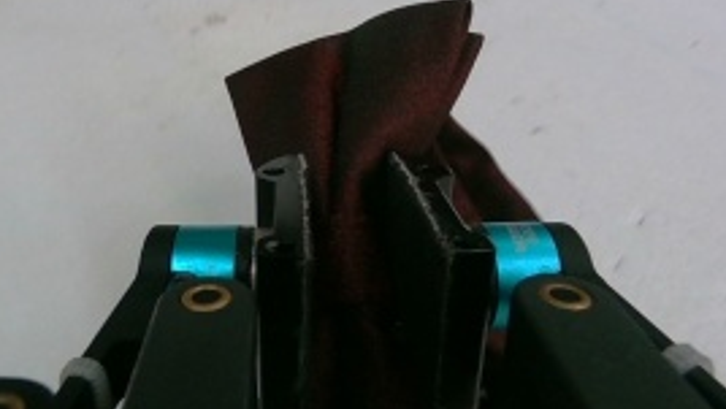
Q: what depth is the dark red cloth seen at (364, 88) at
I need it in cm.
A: I'd say 12 cm.
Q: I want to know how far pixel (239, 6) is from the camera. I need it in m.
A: It's about 0.23 m away.
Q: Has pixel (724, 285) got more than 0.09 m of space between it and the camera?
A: Yes.
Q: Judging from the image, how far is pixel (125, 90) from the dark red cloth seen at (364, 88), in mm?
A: Estimated: 111 mm.
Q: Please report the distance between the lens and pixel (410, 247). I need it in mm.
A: The camera is 96 mm from pixel (410, 247).
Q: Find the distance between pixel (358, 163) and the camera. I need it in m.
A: It's about 0.12 m away.
